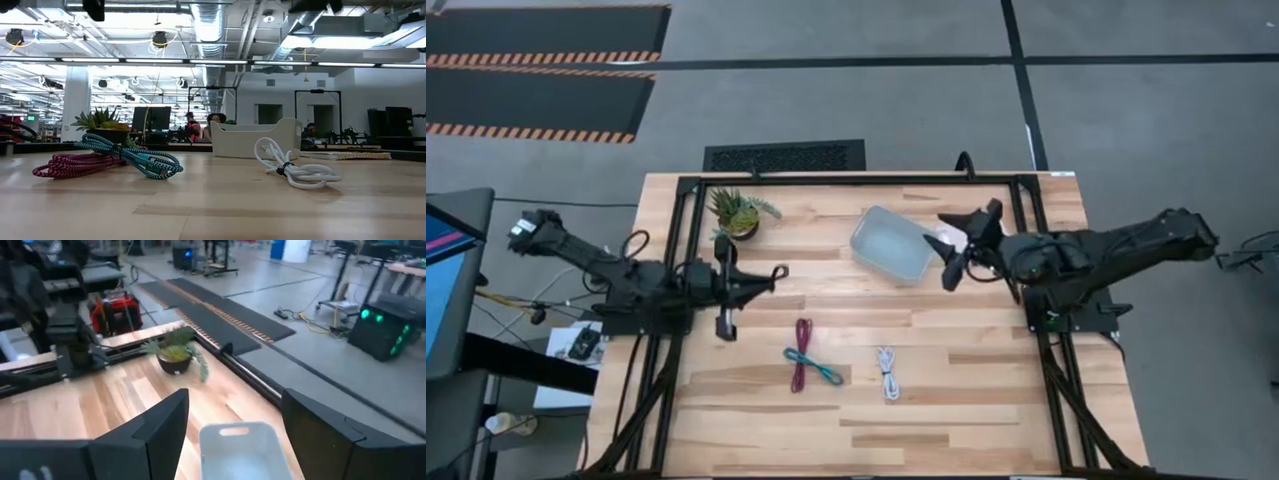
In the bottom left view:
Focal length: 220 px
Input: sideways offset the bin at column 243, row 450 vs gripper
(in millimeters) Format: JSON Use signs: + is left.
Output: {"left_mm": -43}
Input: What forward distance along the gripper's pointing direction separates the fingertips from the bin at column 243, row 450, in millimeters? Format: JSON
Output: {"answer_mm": 238}
